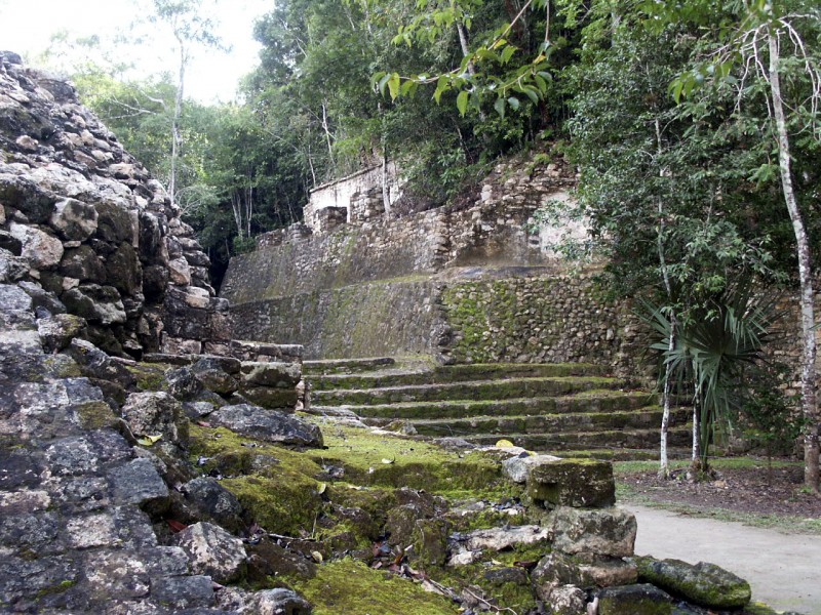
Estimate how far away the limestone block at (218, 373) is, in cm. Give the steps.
Edge pixels: (190, 368), (240, 368)
Physical span ≈ 30.3 cm
Span in pixels = 240 - 190 = 50 px
Focal length ≈ 720 px
Depth = focal length * physical span / span in pixels = 720 * 30.3 / 50 = 436.3 cm
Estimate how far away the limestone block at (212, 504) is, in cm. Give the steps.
Edge pixels: (185, 483), (241, 528)
Physical span ≈ 25.8 cm
Span in pixels = sqrt((241 - 185)^2 + (528 - 483)^2) = 72 px
Depth = focal length * physical span / span in pixels = 720 * 25.8 / 72 = 258.0 cm
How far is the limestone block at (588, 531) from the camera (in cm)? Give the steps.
Edge pixels: (550, 530), (637, 530)
Physical span ≈ 37.4 cm
Span in pixels = 637 - 550 = 87 px
Depth = focal length * physical span / span in pixels = 720 * 37.4 / 87 = 309.5 cm
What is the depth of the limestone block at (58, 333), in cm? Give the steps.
Edge pixels: (37, 329), (85, 329)
Physical span ≈ 19.6 cm
Span in pixels = 85 - 37 = 48 px
Depth = focal length * physical span / span in pixels = 720 * 19.6 / 48 = 294.0 cm
